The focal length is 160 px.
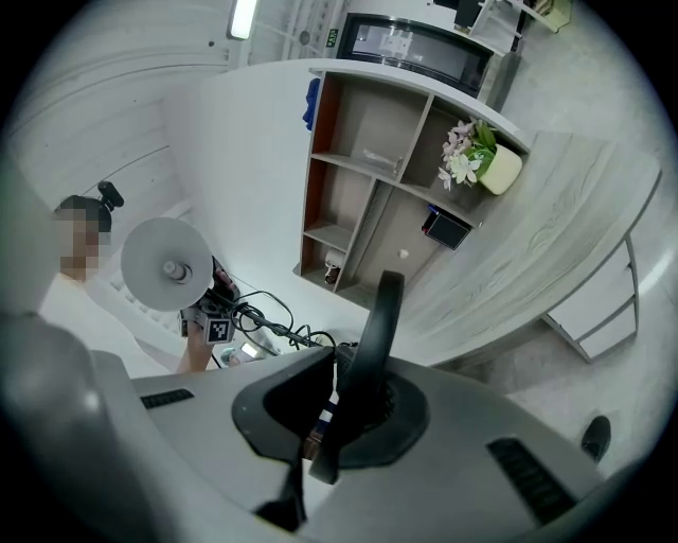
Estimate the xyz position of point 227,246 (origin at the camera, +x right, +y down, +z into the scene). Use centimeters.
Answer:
(-112.3, -22.5, 141.1)

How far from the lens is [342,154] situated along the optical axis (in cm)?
50.6

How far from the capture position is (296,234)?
922 mm

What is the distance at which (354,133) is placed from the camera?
445 mm

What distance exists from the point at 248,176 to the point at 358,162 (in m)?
0.67

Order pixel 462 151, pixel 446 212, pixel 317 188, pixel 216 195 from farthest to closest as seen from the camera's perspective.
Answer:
pixel 216 195, pixel 317 188, pixel 446 212, pixel 462 151

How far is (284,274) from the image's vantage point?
4.156 ft

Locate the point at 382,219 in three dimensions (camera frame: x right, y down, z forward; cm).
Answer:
(17.8, -20.3, 62.3)

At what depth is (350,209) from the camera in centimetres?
65.9

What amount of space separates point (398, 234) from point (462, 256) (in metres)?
0.28

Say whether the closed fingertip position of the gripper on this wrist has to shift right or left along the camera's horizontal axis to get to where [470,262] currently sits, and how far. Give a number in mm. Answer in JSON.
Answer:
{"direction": "right", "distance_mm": 360}

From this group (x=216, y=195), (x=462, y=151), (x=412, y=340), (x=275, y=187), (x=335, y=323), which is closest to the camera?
(x=462, y=151)

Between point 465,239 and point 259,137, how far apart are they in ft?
3.10

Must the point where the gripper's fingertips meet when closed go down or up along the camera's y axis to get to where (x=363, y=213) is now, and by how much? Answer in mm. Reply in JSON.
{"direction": "up", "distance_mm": 235}

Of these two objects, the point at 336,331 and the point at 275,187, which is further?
the point at 336,331

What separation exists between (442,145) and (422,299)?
0.53 meters

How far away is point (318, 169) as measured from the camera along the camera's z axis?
516 mm

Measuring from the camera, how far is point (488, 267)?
0.28 meters

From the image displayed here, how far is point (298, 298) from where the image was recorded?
1.46 m

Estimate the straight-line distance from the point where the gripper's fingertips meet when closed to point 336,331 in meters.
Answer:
1.70

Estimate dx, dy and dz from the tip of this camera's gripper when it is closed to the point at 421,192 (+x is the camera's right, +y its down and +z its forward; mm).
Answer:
(237, -268, 291)

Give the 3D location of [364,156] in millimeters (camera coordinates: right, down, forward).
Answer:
(88, -385, 478)

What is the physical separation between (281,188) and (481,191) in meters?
0.85

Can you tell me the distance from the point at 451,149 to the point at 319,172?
43.2cm

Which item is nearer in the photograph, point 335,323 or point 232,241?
point 232,241

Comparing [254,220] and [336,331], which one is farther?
[336,331]

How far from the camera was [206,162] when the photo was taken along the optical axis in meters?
0.80
